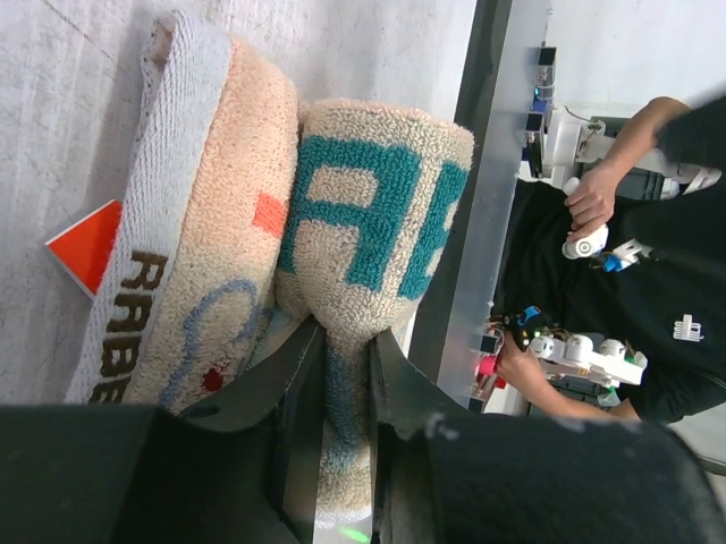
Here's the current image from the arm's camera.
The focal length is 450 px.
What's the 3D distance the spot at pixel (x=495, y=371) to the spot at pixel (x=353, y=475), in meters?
It's about 0.903m.

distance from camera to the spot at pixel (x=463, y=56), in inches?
About 12.8in from the camera.

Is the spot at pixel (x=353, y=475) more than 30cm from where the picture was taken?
No

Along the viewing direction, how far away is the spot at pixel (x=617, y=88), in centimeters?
187.9cm or so.

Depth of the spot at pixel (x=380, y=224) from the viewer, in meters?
That's 0.121m.

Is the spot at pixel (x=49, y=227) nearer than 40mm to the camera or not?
No

